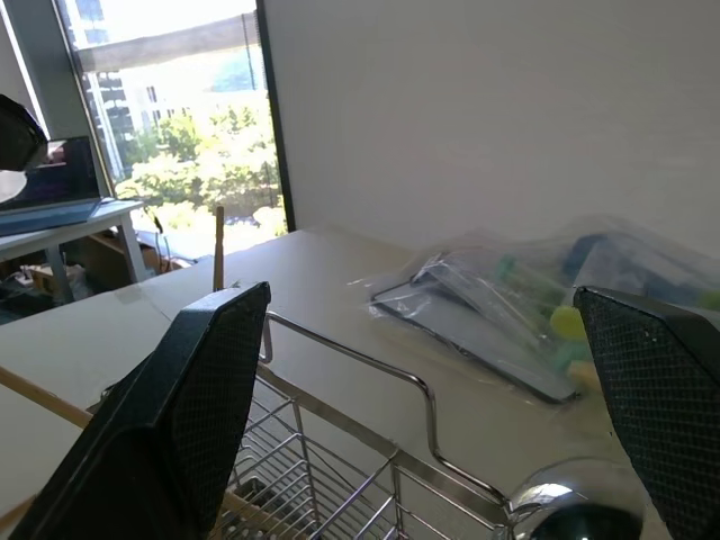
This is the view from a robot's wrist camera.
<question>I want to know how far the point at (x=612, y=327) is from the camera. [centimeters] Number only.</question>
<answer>8.8</answer>
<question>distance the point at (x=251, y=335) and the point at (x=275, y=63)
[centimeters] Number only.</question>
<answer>123.2</answer>
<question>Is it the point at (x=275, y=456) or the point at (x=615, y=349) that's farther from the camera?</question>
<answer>point at (x=275, y=456)</answer>
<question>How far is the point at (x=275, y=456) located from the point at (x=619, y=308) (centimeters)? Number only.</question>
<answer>32.6</answer>
